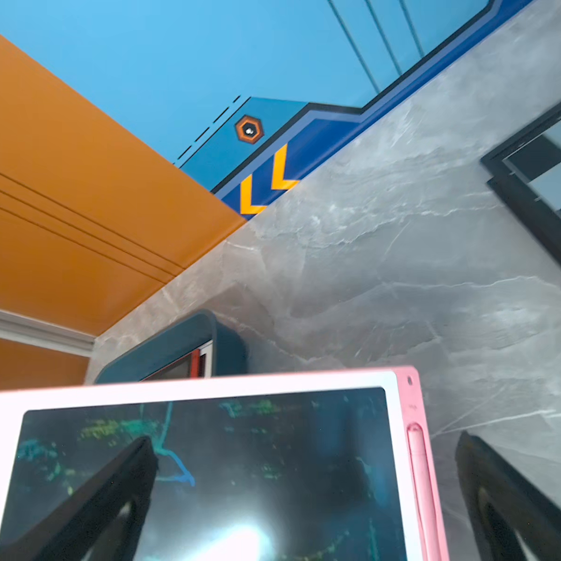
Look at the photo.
To tow the white-framed tablet farther from the pink stylus, which way should the robot drag it, left or right? Left.
Is it wrong to say the white-framed tablet isn't to the left of the pink stylus? Yes.
